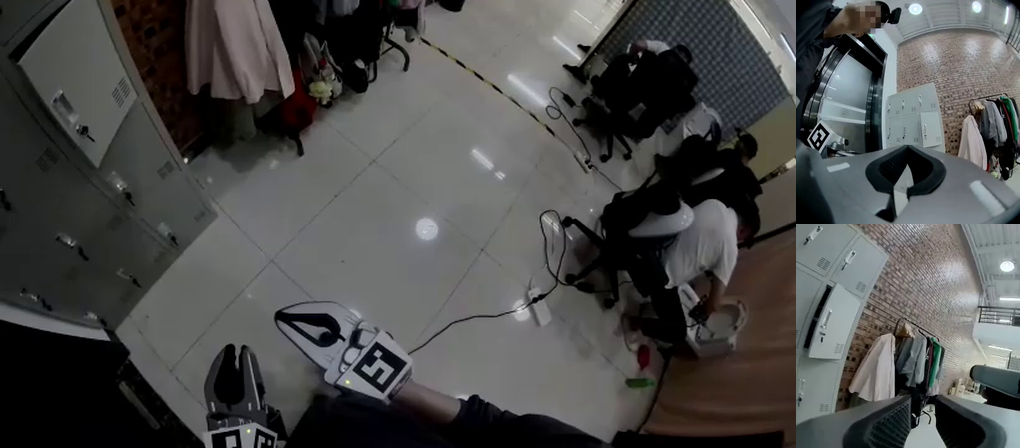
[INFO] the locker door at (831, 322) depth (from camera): 606 mm
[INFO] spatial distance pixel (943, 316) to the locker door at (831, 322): 2363 mm
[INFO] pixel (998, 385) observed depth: 106 mm
